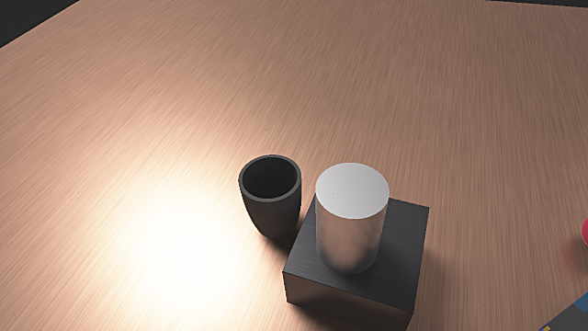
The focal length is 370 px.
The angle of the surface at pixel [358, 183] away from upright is 90°.
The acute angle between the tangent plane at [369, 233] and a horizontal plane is 90°.
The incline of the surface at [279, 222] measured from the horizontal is 84°.
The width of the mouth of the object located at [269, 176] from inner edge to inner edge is 49 mm.
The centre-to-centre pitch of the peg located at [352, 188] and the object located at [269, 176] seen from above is 89 mm.
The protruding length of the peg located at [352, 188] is 69 mm.
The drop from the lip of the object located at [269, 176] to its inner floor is 62 mm.
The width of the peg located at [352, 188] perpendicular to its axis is 47 mm.
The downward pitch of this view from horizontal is 46°.
